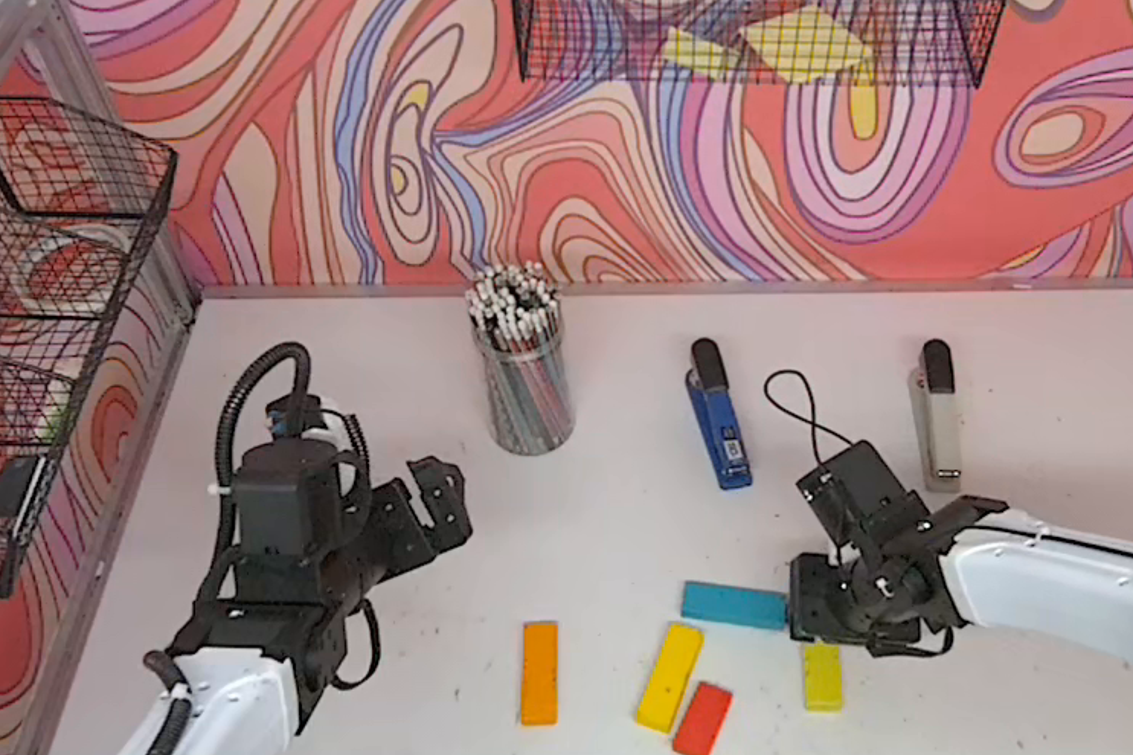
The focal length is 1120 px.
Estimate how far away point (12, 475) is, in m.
0.750
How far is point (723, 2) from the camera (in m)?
1.021
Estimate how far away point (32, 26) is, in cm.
94.9
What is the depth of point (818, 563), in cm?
88.0
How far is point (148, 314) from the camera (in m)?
1.215
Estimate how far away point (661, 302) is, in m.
1.272
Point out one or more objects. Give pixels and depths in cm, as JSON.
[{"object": "beige stapler", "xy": [938, 412], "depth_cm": 107.8}, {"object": "blue stapler", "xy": [709, 379], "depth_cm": 109.1}, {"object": "metal mesh pencil cup", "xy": [517, 311], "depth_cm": 95.6}, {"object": "yellow sticky notes", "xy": [810, 46], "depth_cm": 92.9}]
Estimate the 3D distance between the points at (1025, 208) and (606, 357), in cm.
47.8
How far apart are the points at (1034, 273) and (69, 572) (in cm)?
105.1
